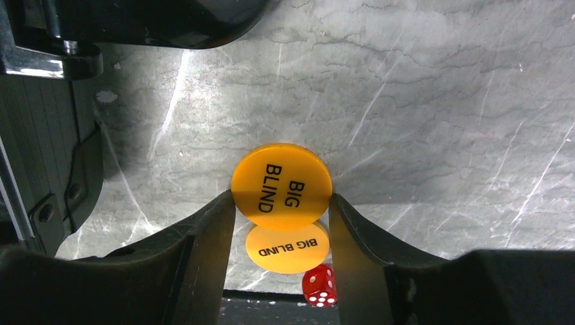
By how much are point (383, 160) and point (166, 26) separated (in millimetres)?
103

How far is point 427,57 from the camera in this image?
0.11 meters

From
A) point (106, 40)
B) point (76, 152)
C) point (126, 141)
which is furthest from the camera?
point (126, 141)

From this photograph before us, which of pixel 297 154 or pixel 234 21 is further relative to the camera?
pixel 297 154

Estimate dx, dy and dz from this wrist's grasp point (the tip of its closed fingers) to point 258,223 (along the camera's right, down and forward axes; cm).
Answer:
(-1.2, 1.4, 0.4)

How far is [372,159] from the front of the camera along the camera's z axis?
13.8 cm

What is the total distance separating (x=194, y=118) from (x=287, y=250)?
0.295 feet

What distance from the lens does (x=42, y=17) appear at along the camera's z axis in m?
0.07

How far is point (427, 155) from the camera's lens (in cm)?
13.6

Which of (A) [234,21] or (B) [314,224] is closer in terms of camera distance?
(A) [234,21]

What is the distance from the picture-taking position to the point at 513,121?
12.6 cm

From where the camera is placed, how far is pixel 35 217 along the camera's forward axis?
94 mm

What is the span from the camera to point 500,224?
16.1 centimetres

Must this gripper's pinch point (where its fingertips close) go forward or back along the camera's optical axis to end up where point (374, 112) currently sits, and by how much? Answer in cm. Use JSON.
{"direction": "back", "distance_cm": 2.4}

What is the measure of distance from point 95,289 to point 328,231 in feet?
0.42

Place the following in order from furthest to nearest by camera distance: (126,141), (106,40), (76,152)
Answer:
(126,141), (76,152), (106,40)

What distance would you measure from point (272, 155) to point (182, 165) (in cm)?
4.5

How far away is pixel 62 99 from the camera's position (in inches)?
3.74

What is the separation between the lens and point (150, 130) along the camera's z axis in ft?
0.43

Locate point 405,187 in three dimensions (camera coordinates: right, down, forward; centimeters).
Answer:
(5.6, 1.3, 14.7)

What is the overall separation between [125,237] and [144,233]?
13 millimetres

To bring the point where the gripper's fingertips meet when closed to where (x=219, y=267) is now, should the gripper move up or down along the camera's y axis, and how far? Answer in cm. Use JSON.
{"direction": "down", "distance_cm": 2.2}

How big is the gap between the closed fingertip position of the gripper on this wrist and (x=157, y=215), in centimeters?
7.0

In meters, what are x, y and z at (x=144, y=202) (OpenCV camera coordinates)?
(-0.079, 0.022, 0.155)

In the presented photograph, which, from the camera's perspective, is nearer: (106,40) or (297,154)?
(106,40)

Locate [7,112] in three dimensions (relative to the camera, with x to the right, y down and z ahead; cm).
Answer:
(-7.4, -1.2, 7.5)

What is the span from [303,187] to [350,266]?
0.06 metres
